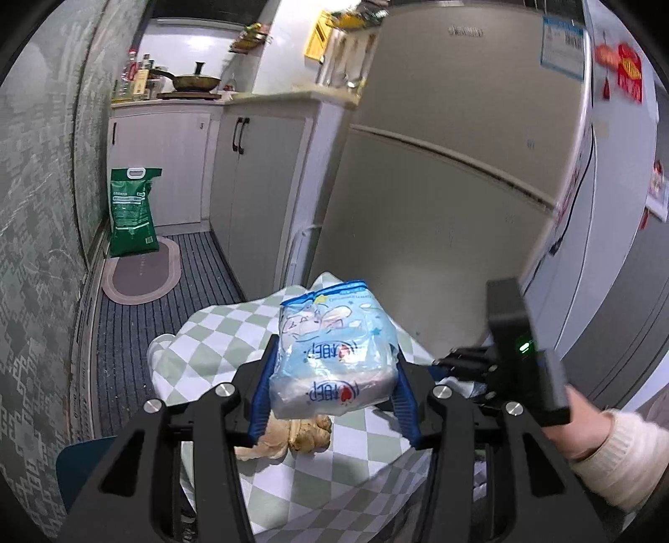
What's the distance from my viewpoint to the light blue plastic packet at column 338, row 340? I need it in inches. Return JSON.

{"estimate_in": 4.0}

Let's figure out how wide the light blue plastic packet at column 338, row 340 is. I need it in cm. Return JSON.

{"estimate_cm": 5.0}

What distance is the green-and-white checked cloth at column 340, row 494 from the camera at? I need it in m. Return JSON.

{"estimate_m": 0.138}

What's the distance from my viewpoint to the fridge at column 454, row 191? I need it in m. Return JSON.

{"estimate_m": 0.308}

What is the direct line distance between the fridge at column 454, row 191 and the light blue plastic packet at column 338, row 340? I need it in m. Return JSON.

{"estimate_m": 0.299}

